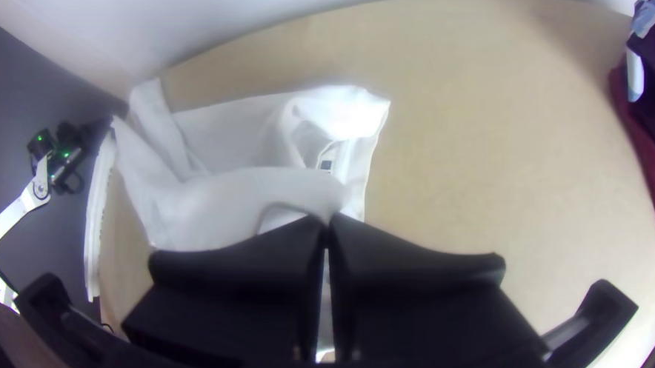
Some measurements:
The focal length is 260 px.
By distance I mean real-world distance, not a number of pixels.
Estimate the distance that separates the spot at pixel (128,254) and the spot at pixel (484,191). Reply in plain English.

My estimate is 573 mm.

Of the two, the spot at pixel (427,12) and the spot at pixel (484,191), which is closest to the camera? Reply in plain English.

The spot at pixel (484,191).

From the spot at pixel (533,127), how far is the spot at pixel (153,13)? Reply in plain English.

They're about 702 mm apart.

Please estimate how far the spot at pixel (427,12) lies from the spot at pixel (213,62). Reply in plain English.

Approximately 338 mm.

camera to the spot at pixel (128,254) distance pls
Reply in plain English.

Roughly 381 mm.

